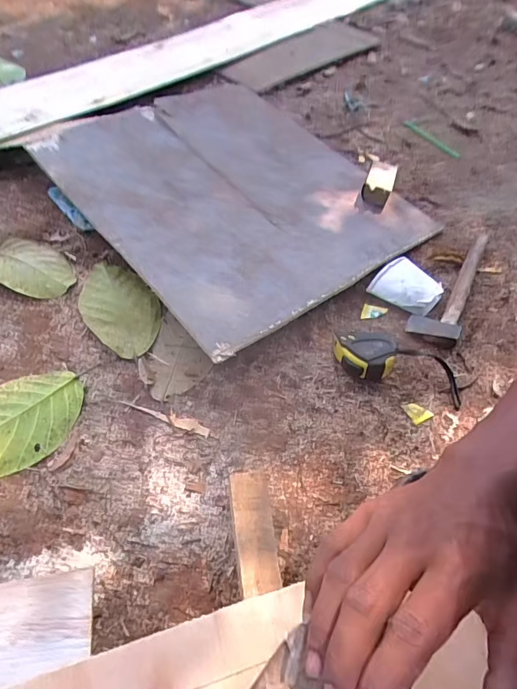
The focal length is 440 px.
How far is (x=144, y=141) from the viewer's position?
846mm

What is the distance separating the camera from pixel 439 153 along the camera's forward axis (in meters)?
0.968

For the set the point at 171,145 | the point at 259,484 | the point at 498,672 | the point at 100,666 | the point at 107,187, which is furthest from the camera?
the point at 171,145

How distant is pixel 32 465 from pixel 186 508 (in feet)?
0.620

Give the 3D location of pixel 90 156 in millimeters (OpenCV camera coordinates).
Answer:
(-308, -344, 806)

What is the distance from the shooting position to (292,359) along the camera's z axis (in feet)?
2.030

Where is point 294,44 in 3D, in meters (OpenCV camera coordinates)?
(0.102, -0.855, 1.252)

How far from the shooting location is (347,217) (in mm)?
769

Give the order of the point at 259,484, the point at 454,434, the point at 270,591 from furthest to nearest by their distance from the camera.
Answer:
the point at 454,434 → the point at 259,484 → the point at 270,591

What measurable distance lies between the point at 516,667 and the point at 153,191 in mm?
751

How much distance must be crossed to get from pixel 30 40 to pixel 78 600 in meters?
1.410

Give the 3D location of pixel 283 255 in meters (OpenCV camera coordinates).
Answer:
(0.039, -0.141, 0.691)

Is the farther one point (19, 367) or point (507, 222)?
point (507, 222)

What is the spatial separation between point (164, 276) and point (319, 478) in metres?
0.350

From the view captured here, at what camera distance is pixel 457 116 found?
1.050 meters

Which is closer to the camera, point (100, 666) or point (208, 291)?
point (100, 666)

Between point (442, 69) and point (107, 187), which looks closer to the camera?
point (107, 187)

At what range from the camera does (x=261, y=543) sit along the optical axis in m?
0.427

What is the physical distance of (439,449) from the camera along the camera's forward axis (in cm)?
54.5

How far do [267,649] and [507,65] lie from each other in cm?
149.7

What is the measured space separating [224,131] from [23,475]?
760mm

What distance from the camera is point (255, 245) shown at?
69.4cm

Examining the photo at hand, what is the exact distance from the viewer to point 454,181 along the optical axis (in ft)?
2.934
